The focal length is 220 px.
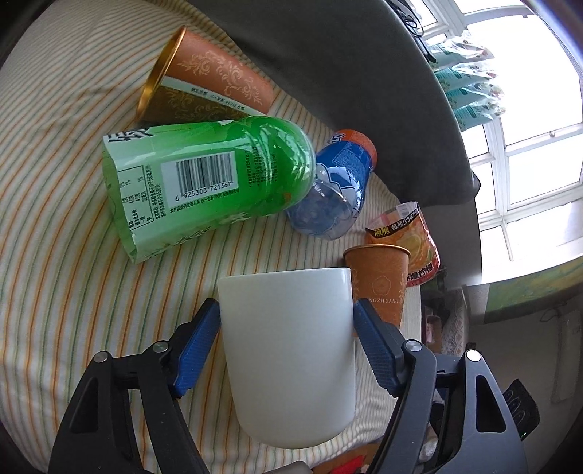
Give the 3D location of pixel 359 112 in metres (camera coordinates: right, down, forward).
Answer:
(0.117, -0.213, 0.310)

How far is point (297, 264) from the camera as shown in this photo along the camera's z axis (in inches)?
7.50

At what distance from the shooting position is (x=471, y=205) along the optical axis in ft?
1.392

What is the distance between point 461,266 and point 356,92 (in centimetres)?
79.8

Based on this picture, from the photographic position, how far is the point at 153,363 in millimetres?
62

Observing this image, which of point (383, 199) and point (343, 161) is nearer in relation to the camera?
point (343, 161)

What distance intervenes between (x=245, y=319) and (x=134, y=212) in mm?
63

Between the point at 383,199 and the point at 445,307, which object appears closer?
the point at 383,199

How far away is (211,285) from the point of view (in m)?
0.133

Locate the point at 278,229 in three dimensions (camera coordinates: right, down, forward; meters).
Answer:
(-0.008, -0.010, 0.185)

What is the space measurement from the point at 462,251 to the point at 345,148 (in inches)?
27.74

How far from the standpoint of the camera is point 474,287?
32.67 inches

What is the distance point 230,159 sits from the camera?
3.64 inches

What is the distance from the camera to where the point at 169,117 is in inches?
4.05

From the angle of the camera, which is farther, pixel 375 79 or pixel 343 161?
pixel 375 79

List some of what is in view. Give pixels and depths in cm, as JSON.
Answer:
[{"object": "white cup", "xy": [290, 350], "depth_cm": 8.7}, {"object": "green bottle", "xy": [204, 190], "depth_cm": 8.6}, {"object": "blue bottle", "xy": [333, 190], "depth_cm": 15.2}, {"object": "orange paper cup", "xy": [208, 80], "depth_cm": 9.7}]

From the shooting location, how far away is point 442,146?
320 millimetres

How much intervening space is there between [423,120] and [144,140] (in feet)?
1.314
